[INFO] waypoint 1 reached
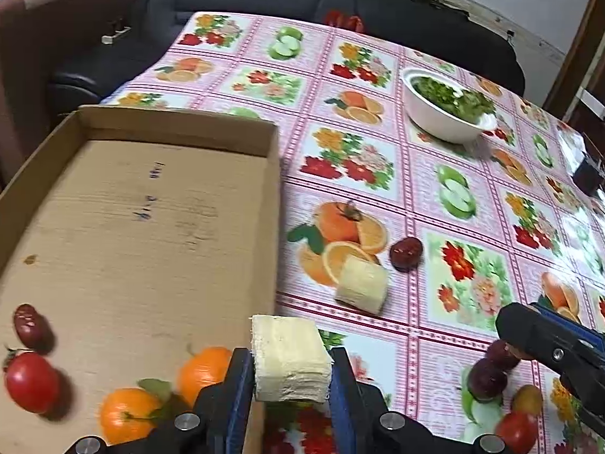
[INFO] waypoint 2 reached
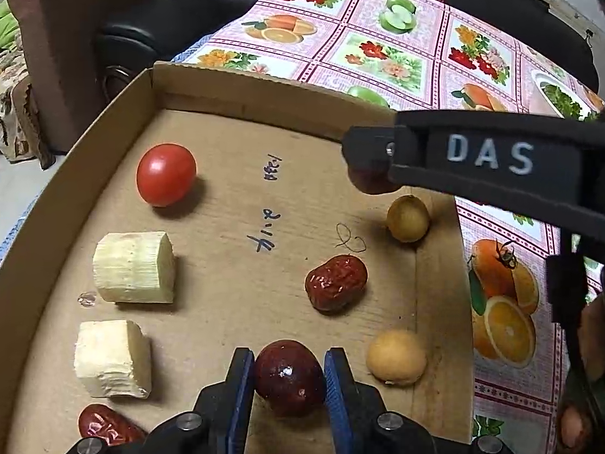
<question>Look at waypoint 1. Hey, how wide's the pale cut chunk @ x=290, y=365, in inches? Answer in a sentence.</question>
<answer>I'd estimate 1.1 in.</answer>
